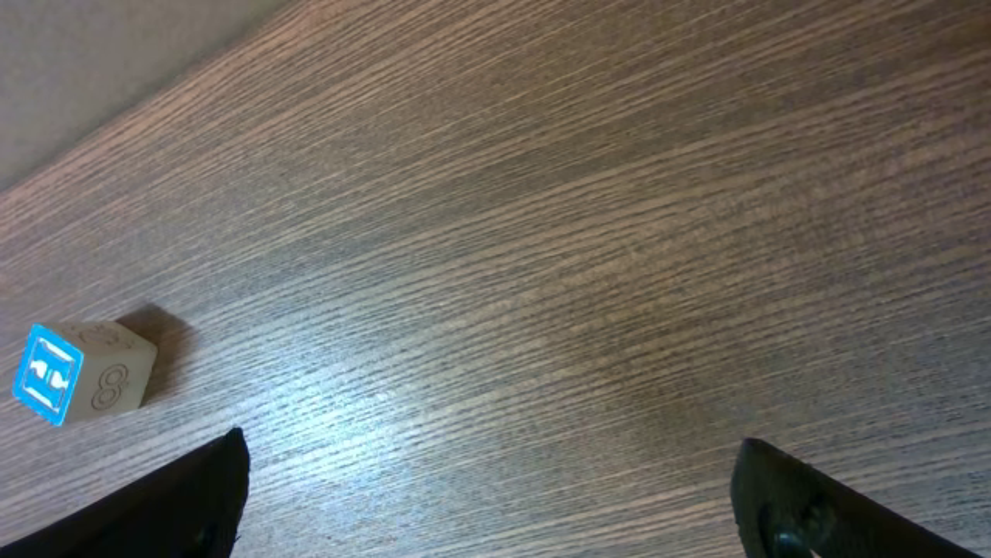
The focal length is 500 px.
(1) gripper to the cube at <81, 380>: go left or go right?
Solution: Easy: left.
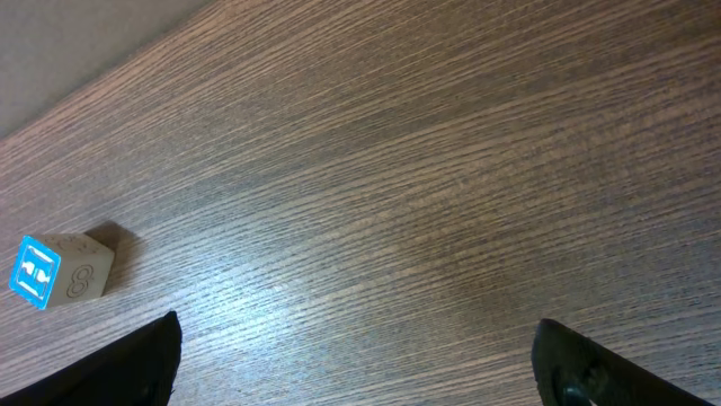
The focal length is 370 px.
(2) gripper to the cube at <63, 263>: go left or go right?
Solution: Easy: left.
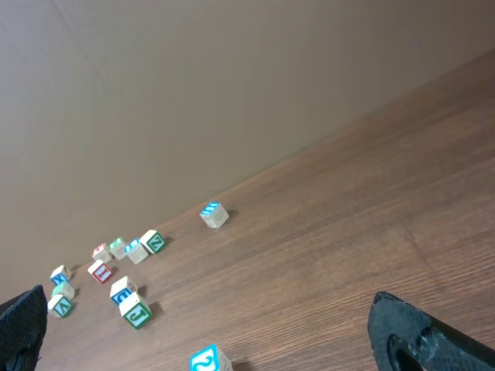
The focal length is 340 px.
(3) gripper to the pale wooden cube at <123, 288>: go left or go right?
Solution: Easy: left.
